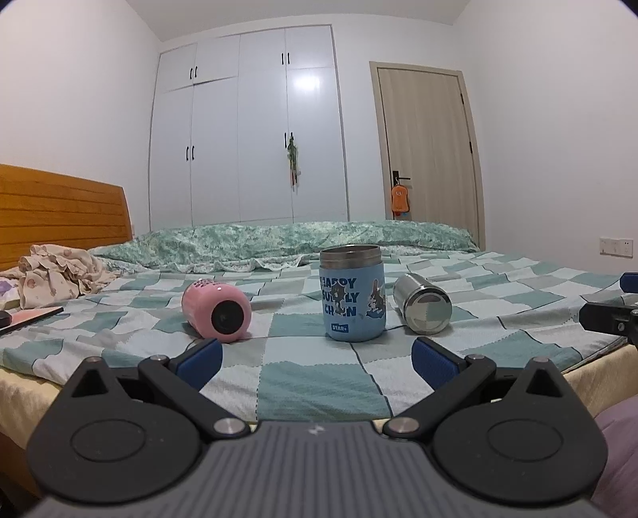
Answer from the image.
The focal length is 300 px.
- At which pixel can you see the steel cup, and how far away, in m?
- (422, 303), 0.4 m
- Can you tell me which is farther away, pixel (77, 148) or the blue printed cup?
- Pixel (77, 148).
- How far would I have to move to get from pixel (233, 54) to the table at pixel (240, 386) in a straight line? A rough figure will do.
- I can't tell, because I don't see any table.
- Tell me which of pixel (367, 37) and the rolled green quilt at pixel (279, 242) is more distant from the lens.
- Looks like pixel (367, 37).
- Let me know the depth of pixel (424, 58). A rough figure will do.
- 2.2 m from the camera.
